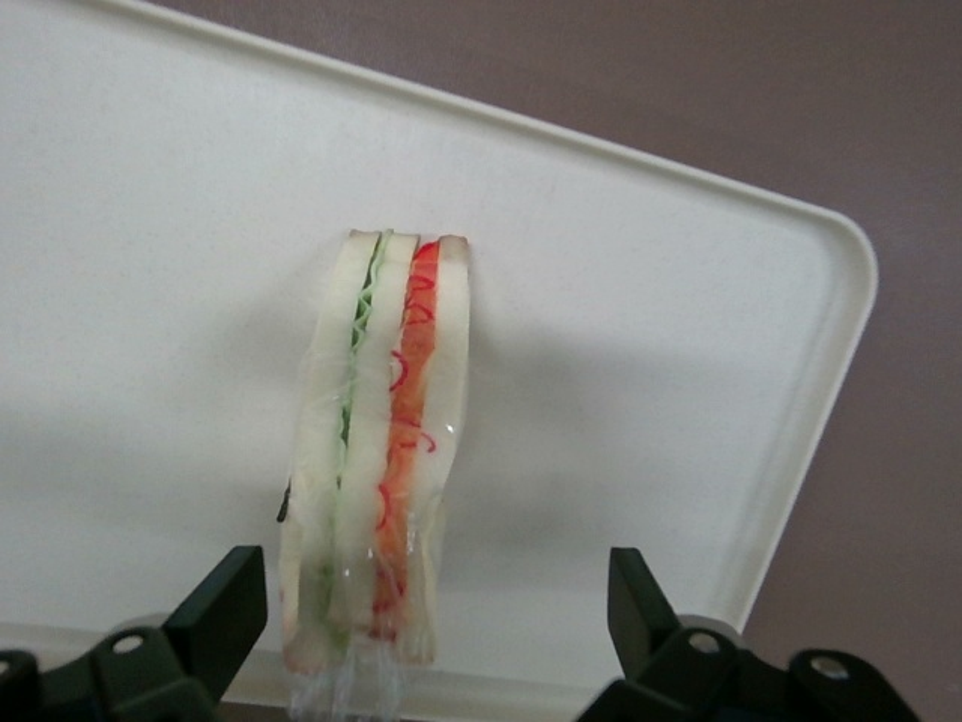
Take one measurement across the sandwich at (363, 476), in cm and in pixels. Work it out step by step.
Actual size: about 4.6 cm
Edge pixels: (293, 468), (443, 486)
Size in the image = sqrt((443 - 293)^2 + (486 - 468)^2) = 151 px
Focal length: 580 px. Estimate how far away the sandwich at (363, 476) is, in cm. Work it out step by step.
Distance = focal length * actual size / size in the image = 580 * 4.6 / 151 = 17.7 cm
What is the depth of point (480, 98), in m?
0.219
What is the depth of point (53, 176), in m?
0.206
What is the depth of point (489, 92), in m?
0.219
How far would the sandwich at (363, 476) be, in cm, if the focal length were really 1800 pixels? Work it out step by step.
Distance = focal length * actual size / size in the image = 1800 * 4.6 / 151 = 54.8 cm
